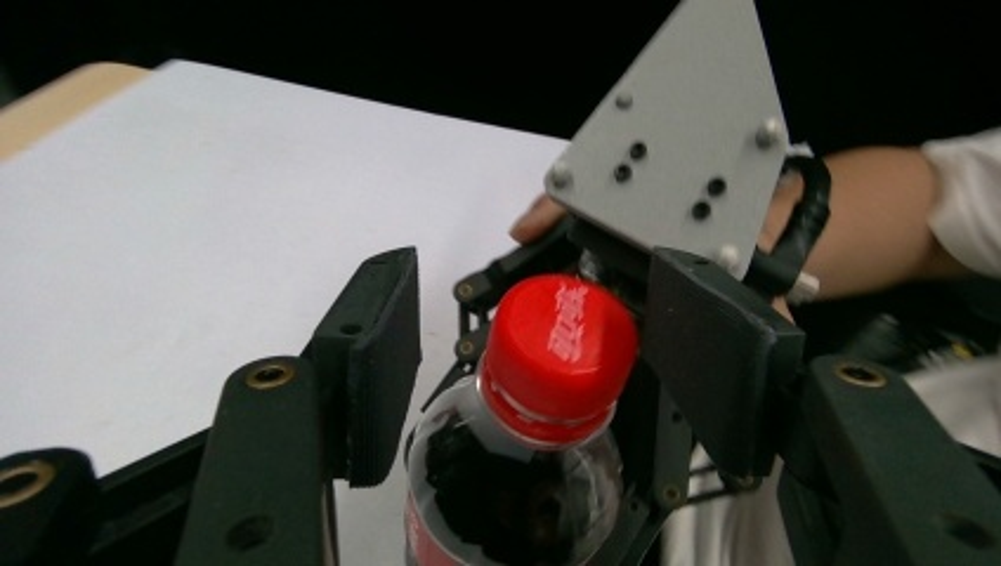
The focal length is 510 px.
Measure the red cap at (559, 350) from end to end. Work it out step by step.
Physical size ≈ 3.5 cm
Edges: (530, 439), (583, 281)
Size in pixels = √((583 − 530)² + (439 − 281)²) = 167 px
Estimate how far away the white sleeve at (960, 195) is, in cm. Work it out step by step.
Physical size ≈ 8.3 cm
Edges: (960, 137), (960, 260)
Size in pixels = 260 − 137 = 123 px
Distance from the camera = focal length × physical size ÷ size in pixels = 510 × 8.3 ÷ 123 = 34.4 cm
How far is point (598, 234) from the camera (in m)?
0.150
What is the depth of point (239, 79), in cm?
53.7
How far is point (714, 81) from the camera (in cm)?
12.9
